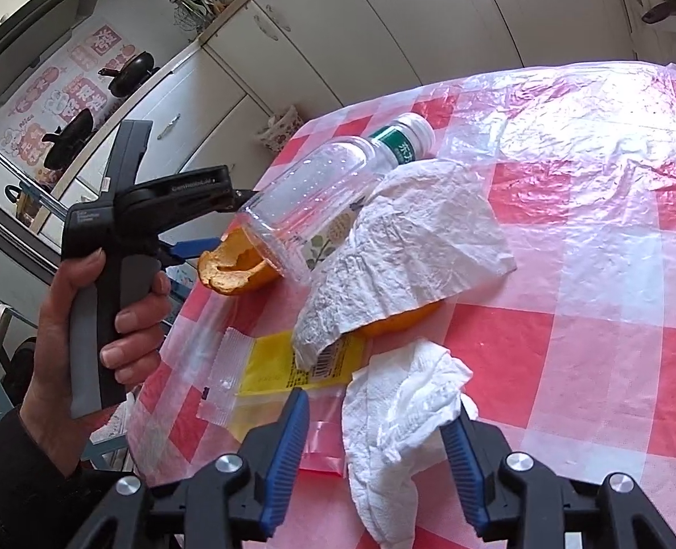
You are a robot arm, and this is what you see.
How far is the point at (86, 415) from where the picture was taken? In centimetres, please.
16.2 cm.
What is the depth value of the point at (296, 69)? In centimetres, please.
123.5 cm.
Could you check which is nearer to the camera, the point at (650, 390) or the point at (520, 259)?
The point at (650, 390).
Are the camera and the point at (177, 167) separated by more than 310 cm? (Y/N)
N.
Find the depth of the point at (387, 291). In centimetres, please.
17.5 cm.
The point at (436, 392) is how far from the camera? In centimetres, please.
11.7 cm.
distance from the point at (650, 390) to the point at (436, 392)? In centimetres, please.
9.3 cm.
